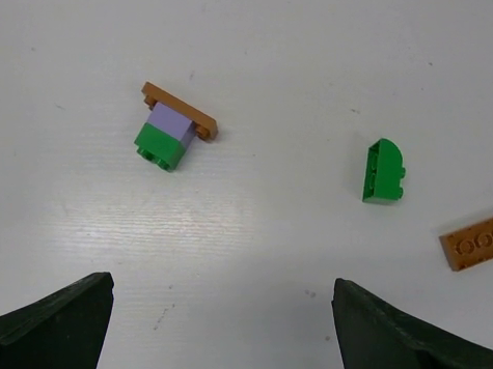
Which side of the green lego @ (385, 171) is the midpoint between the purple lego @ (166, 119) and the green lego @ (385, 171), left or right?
left
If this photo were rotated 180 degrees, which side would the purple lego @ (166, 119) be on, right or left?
right
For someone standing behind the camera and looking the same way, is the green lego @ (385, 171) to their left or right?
right
